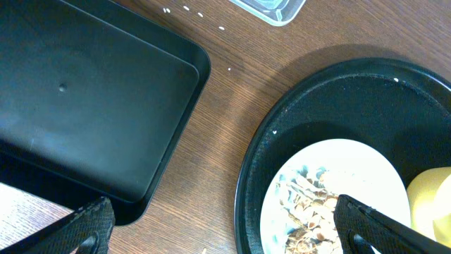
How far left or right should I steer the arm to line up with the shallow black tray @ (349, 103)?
Estimate: 16 cm to the right.
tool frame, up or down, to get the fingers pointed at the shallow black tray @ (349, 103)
Move down.
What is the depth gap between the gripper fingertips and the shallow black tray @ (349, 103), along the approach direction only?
That'd be 20 cm.
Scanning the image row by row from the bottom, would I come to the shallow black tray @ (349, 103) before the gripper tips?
No.
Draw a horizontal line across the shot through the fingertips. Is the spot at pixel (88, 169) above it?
Yes.
